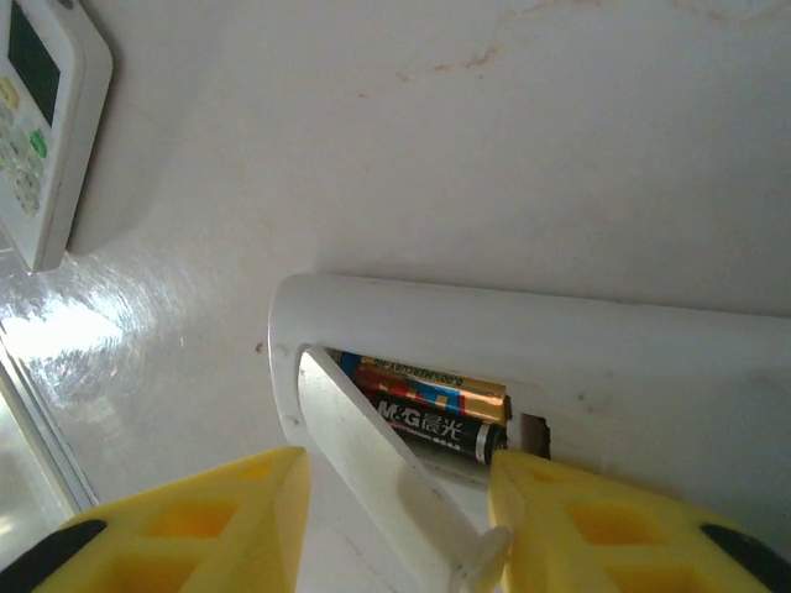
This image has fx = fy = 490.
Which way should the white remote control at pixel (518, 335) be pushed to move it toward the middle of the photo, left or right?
left
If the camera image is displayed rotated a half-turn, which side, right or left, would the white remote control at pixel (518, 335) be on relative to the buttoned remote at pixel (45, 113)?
left
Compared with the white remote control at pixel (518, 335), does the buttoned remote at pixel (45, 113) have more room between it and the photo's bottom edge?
yes
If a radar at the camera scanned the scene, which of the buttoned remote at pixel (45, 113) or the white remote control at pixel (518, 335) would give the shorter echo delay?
the white remote control
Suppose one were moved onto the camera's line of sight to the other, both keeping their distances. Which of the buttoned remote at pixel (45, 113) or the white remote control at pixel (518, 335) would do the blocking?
the white remote control
